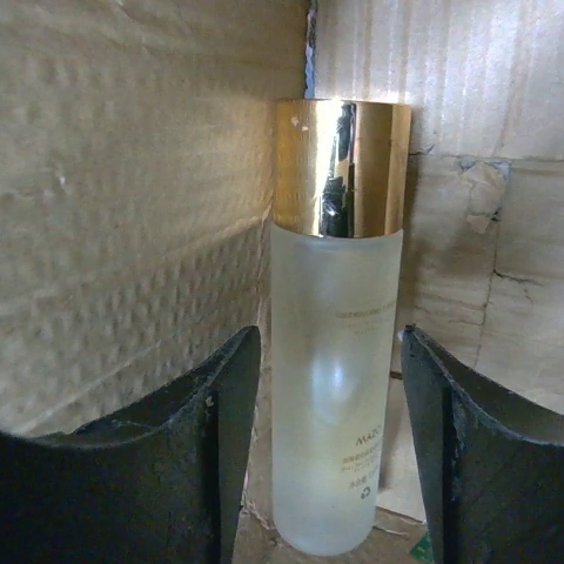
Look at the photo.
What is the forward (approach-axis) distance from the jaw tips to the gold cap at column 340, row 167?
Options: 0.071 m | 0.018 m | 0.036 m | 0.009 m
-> 0.036 m
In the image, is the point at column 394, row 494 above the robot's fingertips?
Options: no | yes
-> no
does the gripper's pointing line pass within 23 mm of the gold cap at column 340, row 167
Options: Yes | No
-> No
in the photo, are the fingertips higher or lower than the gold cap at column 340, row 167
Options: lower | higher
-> lower
